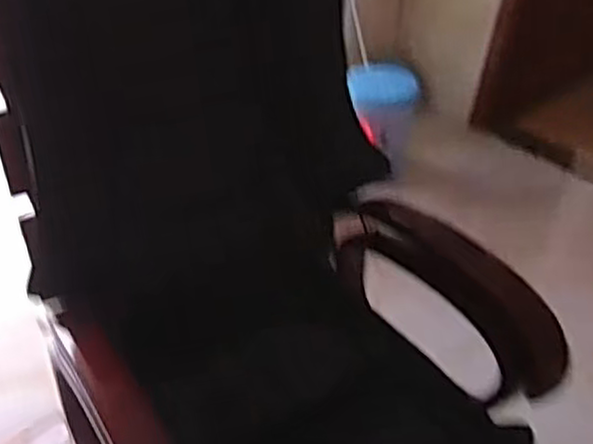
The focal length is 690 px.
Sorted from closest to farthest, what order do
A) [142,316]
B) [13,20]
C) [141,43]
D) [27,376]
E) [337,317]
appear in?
[13,20] < [141,43] < [142,316] < [337,317] < [27,376]

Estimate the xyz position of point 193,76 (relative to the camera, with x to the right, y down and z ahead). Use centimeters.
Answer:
(-18.3, -24.7, 121.9)

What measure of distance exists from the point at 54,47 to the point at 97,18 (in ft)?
0.267

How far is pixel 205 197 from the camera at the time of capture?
1304 millimetres

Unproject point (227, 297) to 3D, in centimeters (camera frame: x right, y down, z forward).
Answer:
(-13.9, 15.0, 136.1)

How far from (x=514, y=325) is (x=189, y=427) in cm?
62.1

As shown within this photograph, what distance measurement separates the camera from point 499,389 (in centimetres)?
117.3

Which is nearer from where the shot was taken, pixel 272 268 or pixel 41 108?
pixel 41 108

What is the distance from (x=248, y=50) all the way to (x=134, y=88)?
0.209 m

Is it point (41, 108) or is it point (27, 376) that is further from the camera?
point (27, 376)

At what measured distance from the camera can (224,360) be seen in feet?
4.470

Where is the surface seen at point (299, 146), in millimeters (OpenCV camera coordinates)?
(-2, -137, 1346)

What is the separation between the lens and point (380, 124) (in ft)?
8.413

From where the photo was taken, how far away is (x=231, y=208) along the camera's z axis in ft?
4.381

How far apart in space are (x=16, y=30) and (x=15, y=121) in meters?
0.144

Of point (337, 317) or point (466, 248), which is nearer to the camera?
point (466, 248)

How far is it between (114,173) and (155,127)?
0.110 meters

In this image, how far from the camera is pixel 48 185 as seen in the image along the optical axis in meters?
1.132

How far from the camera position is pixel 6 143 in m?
1.090

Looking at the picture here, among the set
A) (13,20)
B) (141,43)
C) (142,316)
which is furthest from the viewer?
(142,316)

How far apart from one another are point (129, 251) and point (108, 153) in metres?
0.185

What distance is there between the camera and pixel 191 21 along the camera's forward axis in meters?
1.177

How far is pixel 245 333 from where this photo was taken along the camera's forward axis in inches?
54.42
